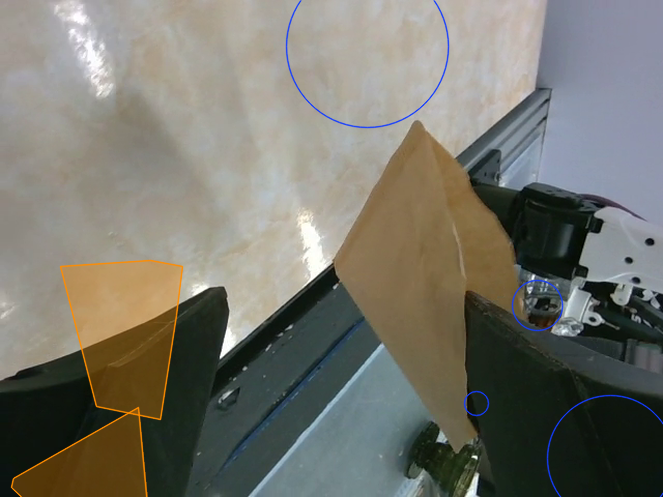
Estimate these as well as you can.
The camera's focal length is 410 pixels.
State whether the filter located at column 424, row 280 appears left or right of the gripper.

right

